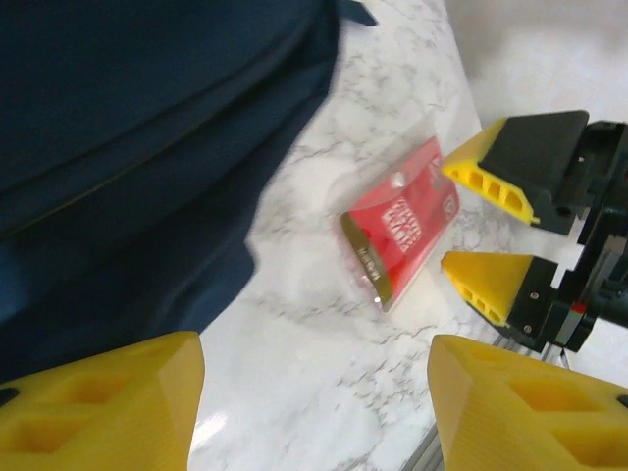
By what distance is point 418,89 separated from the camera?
1.200 ft

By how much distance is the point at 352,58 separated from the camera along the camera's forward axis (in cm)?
30.2

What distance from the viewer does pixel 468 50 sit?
0.471 metres

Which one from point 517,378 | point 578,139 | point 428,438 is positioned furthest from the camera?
point 428,438

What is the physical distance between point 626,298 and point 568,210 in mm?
61

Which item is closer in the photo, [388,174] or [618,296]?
[618,296]

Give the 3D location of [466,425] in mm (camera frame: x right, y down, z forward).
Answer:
(30, 37, 73)

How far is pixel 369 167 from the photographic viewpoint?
293mm

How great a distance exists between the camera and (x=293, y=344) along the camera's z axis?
0.718 ft

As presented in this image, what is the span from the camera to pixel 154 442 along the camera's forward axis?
69 millimetres

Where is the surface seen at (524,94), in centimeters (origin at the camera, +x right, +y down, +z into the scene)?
(25.0, -16.4, 44.9)

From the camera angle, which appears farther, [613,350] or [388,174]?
[613,350]

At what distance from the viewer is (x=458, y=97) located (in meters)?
0.426

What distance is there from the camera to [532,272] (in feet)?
0.887

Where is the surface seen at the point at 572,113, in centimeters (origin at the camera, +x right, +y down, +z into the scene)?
(12.7, -5.9, 18.6)

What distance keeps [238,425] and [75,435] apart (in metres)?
0.148

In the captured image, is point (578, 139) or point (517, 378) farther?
point (578, 139)

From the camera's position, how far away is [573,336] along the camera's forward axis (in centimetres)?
22.0

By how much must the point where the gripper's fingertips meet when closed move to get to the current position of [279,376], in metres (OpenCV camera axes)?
(-0.019, 0.048, 0.113)

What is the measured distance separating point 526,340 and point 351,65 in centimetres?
23.6

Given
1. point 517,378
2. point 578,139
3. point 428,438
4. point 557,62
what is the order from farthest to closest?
point 557,62, point 428,438, point 578,139, point 517,378

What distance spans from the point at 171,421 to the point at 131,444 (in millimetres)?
15

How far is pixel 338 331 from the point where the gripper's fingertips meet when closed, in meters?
0.153

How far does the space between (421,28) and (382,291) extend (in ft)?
0.937

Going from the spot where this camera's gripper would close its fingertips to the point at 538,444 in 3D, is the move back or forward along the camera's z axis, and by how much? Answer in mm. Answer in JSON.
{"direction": "back", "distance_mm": 43}

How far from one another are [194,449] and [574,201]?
19.9 centimetres

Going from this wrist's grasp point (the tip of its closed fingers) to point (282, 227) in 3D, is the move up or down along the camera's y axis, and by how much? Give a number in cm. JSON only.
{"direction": "up", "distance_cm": 3.4}
